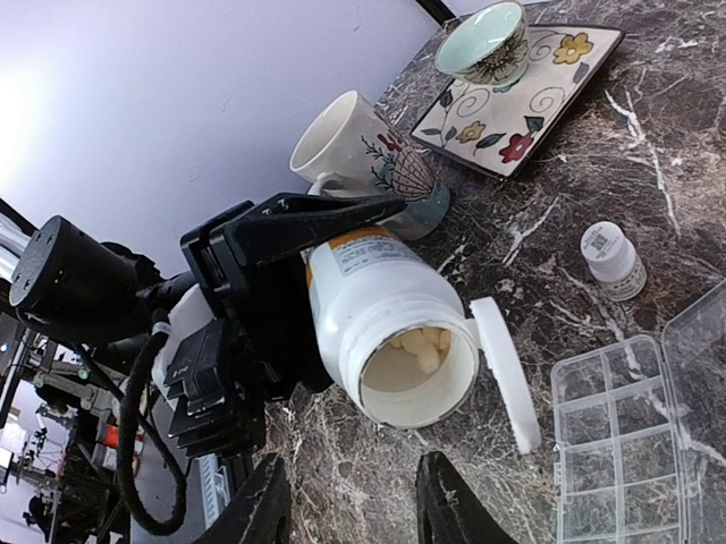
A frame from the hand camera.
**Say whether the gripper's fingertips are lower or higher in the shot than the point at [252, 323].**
The gripper's fingertips are lower in the shot.

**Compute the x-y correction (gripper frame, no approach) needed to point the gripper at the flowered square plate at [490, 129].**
Shift 13.9 centimeters to the right and 6.3 centimeters up.

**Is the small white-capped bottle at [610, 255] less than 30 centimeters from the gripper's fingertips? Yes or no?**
yes

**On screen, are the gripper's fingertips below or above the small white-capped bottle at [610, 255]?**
In the image, the gripper's fingertips are below the small white-capped bottle at [610, 255].

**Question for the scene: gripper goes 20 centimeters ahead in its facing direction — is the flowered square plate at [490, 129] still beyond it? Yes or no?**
yes

